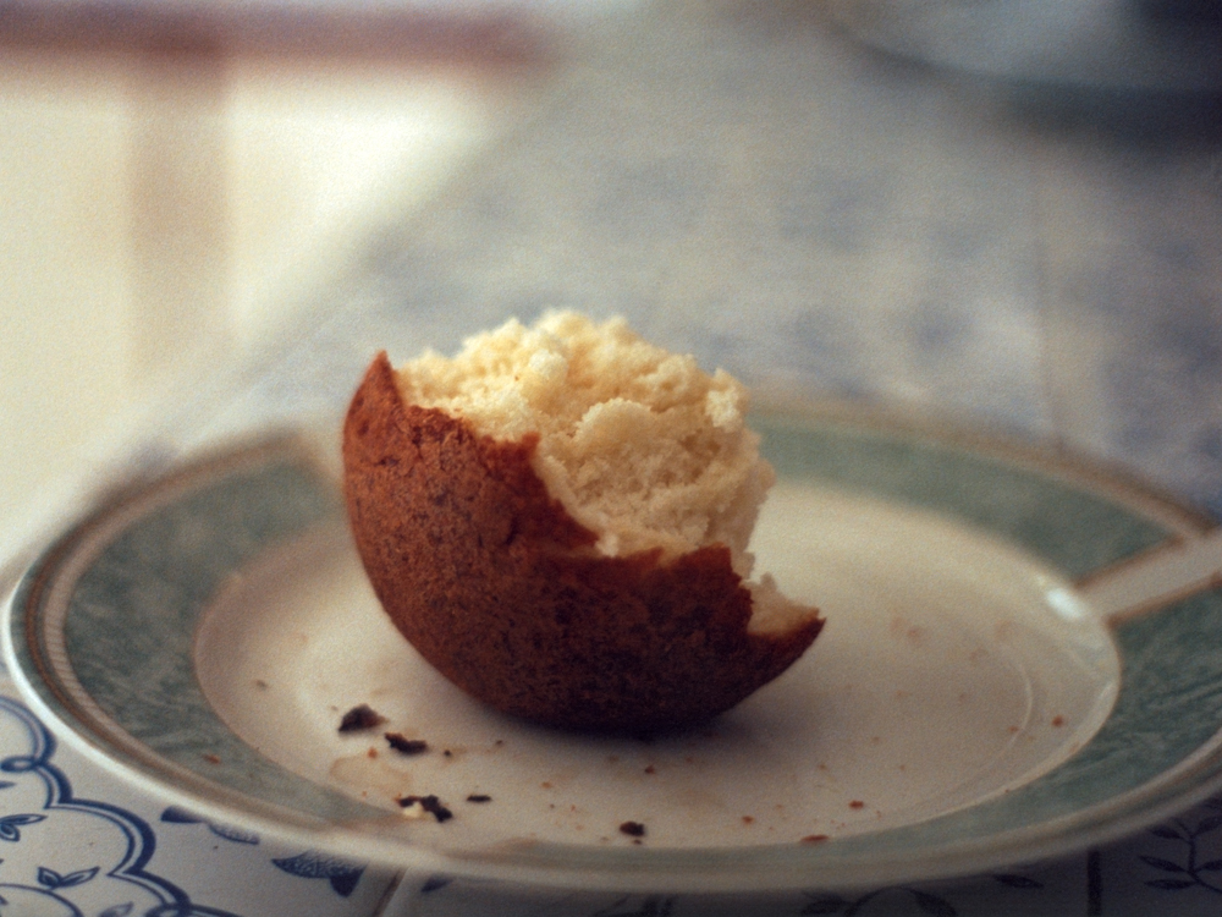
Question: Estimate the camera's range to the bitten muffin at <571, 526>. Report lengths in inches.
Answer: Somewhere near 10.4in.

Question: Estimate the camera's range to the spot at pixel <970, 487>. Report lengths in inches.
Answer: Somewhere near 13.8in.

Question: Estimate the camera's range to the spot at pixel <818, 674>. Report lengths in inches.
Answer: Somewhere near 11.8in.

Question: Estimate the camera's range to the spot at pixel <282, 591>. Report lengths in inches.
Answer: Somewhere near 12.5in.

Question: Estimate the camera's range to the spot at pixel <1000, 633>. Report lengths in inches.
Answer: Somewhere near 12.4in.

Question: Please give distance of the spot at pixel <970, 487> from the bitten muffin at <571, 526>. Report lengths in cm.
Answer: About 11.1cm.

